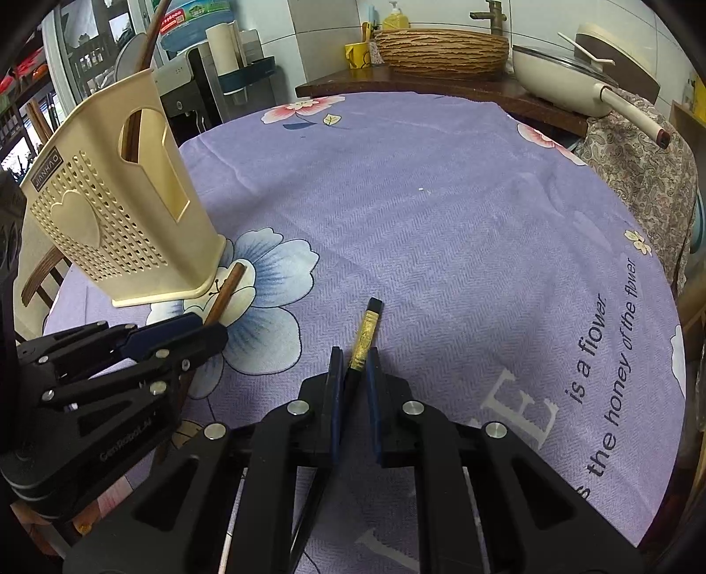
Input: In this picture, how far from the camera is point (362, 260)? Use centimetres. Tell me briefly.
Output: The estimated depth of point (362, 260) from the camera is 17.0 cm.
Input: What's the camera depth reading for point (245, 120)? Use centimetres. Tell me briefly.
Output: The camera is separated from point (245, 120) by 42.9 cm.
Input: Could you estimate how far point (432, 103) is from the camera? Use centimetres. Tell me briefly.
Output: Point (432, 103) has a depth from the camera of 35.6 cm.
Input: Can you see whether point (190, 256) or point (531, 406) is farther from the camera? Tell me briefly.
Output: Of the pair point (190, 256) and point (531, 406), the one farther out is point (190, 256).
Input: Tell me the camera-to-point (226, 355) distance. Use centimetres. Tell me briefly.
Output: The estimated depth of point (226, 355) from the camera is 14.5 cm.
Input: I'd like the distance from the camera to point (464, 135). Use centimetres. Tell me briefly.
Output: Point (464, 135) lies at roughly 25.9 cm from the camera.
